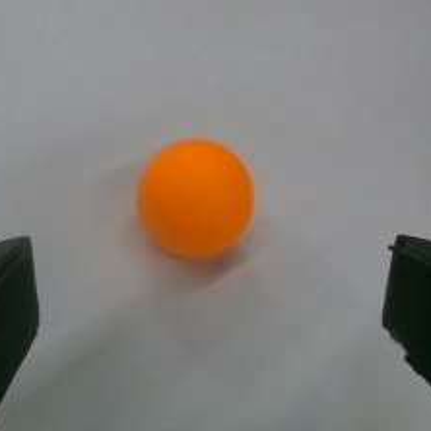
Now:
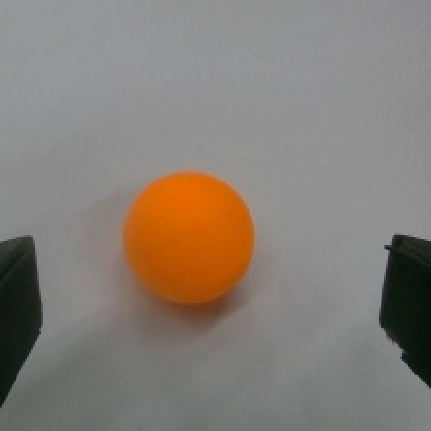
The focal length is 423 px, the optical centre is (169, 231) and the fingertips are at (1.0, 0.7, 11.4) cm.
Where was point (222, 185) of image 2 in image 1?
[226, 151]
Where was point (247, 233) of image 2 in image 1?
[248, 193]
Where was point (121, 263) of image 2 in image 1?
[133, 224]
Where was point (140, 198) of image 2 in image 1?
[152, 163]
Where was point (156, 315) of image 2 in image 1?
[164, 276]
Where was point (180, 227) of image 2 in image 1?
[189, 186]
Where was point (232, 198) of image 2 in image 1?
[235, 163]
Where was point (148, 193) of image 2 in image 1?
[159, 157]
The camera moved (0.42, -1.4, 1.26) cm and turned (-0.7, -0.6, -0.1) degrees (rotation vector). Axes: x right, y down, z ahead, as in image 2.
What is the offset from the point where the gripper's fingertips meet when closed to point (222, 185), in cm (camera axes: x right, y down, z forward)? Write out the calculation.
Same point in image 1: (226, 151)
Lens distortion: small
Corrected for the turn = (226, 151) rotated by (0.7, 0.6, 0.1) degrees = (231, 146)
Parallax in y = 146 - 185 = -39 px
Pixels from centre = 146 - 231 = -85 px
Depth = (focal length · move down - pixels from centre · move ahead) / parallax = (423 · (-1.4) - (-85) · 1.26) / (-39) = (-592.2 - (-107.1)) / (-39) = -485.1 / (-39) = 12.4 cm
Right of the camera = (x - centre x) · depth / focal length = (222 - 169) · 12.4 / 423 = 1.6 cm
Down from the camera = (y - centre y) · depth / focal length = (185 - 231) · 12.4 / 423 = -1.3 cm
Offset = (right, down, depth) - fingertips = (1.6, -1.3, 12.4) - (1.0, 0.7, 11.4) = (0.6, -2.0, 1.0) cm
Between the fingers? no
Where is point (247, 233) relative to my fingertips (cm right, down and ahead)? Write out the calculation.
Same point in image 1: (248, 193)
Lens distortion: small
Corrected for the turn = (248, 193) rotated by (0.7, 0.6, 0.1) degrees = (253, 188)
Parallax in y = 188 - 233 = -45 px
Pixels from centre = 188 - 231 = -43 px
Depth = (focal length · move down - pixels from centre · move ahead) / parallax = (423 · (-1.4) - (-43) · 1.26) / (-45) = (-592.2 - (-54.18)) / (-45) = -538.02 / (-45) = 12.0 cm
Right of the camera = (x - centre x) · depth / focal length = (247 - 169) · 12.0 / 423 = 2.2 cm
Down from the camera = (y - centre y) · depth / focal length = (233 - 231) · 12.0 / 423 = 0.1 cm
Offset = (right, down, depth) - fingertips = (2.2, 0.1, 12.0) - (1.0, 0.7, 11.4) = (1.2, -0.6, 0.6) cm
Between the fingers? maybe
